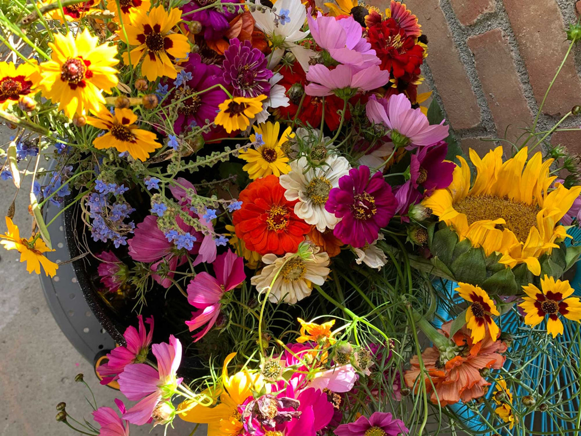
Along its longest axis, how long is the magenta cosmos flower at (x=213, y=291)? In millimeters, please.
77 millimeters
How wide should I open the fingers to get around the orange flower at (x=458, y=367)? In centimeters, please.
8.9 centimeters
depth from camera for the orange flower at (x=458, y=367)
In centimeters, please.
61.4 centimeters
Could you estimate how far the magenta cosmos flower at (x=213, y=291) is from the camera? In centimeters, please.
62.2 centimeters
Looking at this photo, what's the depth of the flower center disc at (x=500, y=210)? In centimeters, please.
64.1 centimeters
